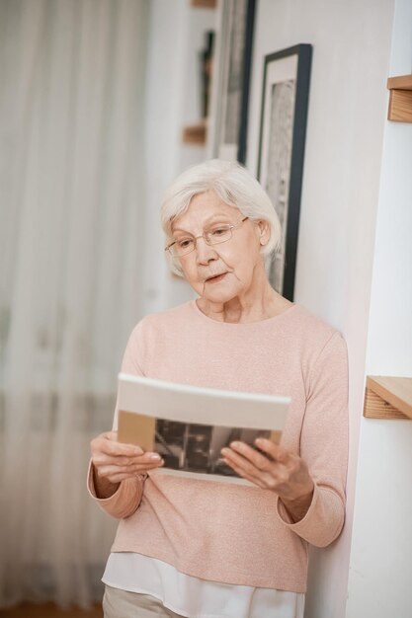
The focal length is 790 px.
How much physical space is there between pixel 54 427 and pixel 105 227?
0.75 metres

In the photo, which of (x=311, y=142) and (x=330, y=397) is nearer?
(x=330, y=397)

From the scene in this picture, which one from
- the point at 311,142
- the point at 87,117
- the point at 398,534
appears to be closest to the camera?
the point at 398,534

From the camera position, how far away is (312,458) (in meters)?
1.40

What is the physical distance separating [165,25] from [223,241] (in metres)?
1.73

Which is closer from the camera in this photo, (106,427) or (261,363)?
(261,363)

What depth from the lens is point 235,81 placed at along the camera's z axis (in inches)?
99.1

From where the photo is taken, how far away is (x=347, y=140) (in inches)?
58.5

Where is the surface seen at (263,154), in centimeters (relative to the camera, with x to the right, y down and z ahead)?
(15, -41, 211)

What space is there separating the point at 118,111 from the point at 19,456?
1283 millimetres

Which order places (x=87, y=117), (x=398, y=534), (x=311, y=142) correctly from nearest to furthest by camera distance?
1. (x=398, y=534)
2. (x=311, y=142)
3. (x=87, y=117)

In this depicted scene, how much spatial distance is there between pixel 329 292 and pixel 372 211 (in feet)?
0.99

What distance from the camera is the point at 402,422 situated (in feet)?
4.33

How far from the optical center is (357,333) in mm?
1369

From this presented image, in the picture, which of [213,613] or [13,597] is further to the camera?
[13,597]

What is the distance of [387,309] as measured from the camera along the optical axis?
1.29 meters

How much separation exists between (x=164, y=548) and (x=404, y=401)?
0.60m

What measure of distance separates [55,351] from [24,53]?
1035 millimetres

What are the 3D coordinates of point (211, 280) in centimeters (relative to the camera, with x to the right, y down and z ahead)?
(1, -5, 148)

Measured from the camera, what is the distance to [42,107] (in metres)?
2.74

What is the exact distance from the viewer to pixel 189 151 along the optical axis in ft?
10.1

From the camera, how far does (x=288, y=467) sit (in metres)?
1.22

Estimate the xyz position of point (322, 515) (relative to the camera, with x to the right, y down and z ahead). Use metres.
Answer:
(0.20, 0.35, 1.33)
